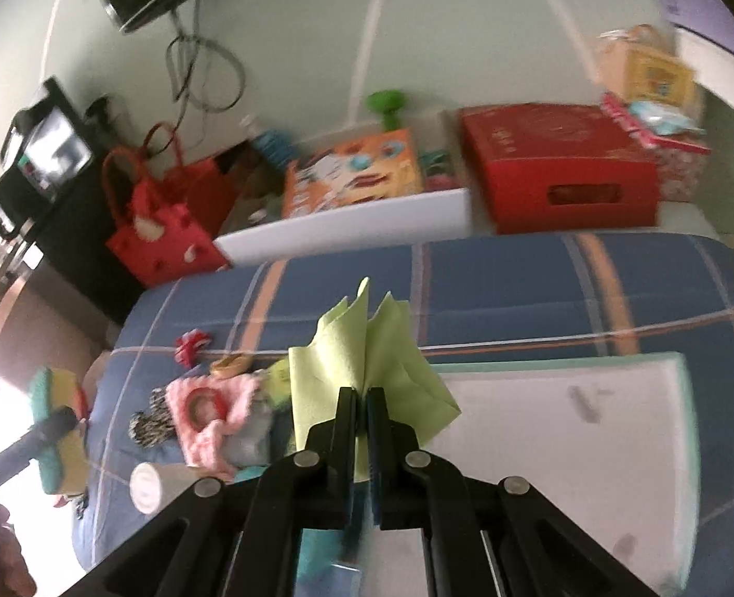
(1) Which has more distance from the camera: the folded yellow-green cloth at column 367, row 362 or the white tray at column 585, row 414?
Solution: the white tray
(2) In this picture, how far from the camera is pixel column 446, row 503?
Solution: around 0.059 meters
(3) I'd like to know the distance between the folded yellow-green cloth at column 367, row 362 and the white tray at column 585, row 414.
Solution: around 0.230 meters
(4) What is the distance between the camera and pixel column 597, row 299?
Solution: around 0.289 meters
